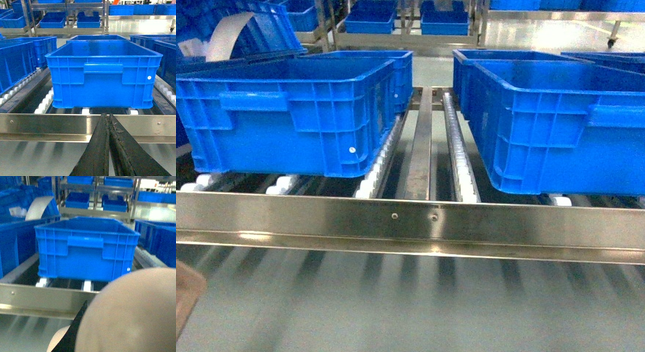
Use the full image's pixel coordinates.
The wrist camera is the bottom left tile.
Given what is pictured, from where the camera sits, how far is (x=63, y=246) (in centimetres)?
47.3

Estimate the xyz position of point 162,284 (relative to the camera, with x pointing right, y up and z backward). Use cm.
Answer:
(3.5, -1.0, -7.0)

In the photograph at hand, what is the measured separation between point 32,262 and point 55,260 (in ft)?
0.47

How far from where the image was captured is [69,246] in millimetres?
473

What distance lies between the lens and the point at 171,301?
62 millimetres

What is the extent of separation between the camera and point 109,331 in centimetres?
6.3

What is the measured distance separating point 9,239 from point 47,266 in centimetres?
14.6

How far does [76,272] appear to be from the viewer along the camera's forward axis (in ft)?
1.64

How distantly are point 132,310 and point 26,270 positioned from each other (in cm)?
51.2

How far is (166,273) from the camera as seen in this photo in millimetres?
77

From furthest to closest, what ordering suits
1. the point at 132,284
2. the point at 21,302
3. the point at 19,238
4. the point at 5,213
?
1. the point at 5,213
2. the point at 19,238
3. the point at 21,302
4. the point at 132,284

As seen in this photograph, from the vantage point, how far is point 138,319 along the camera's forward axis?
0.06m

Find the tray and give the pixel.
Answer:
(86, 259)

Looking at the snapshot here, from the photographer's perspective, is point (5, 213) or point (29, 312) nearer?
point (29, 312)

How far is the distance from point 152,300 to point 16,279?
477 mm

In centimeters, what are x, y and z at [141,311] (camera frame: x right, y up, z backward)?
(2.2, -2.0, -6.2)

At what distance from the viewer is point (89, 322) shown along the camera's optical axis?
0.243 feet
